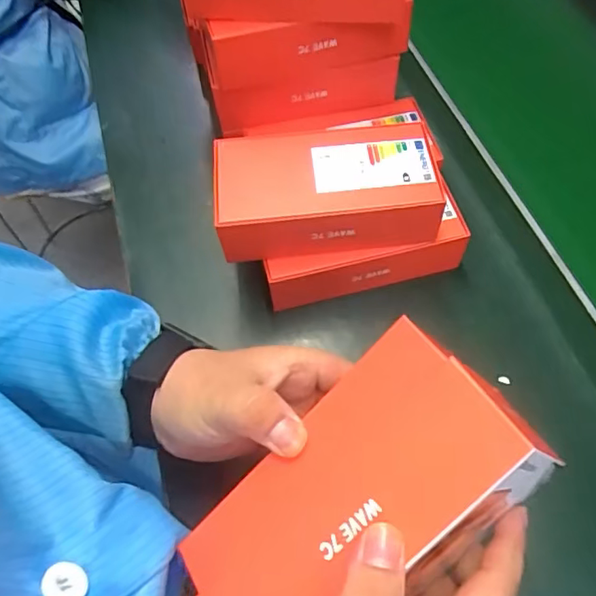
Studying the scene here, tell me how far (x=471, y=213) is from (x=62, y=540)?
0.438 metres

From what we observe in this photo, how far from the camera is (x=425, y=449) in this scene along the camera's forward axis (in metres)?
0.262

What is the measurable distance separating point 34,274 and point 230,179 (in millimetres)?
155

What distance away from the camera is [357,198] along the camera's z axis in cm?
42.1

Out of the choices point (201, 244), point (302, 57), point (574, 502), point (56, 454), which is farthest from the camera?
point (201, 244)

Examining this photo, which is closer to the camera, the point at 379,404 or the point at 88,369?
the point at 379,404

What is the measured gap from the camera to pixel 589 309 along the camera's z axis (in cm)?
49.6

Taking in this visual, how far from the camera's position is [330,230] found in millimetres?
435

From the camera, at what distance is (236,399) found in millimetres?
297

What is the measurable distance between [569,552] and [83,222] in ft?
3.985

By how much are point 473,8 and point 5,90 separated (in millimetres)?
792

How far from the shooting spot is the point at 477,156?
1.918 feet

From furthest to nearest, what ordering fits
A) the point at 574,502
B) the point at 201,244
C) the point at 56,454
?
1. the point at 201,244
2. the point at 574,502
3. the point at 56,454

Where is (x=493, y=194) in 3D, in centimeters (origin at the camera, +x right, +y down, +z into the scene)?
(21.5, -11.3, 57.3)

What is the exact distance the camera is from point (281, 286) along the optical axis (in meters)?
0.464

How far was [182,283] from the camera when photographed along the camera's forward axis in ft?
1.729

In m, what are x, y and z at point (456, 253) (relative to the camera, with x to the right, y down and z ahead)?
(0.147, -0.041, 0.489)

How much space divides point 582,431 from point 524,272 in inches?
6.18

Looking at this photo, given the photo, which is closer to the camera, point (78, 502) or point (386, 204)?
point (78, 502)

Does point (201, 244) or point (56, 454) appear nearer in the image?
point (56, 454)

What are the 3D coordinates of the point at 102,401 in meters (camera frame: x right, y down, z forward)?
(-0.115, 0.060, 0.341)

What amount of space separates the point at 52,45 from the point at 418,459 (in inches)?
31.74

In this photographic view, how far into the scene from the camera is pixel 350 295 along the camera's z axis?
505mm
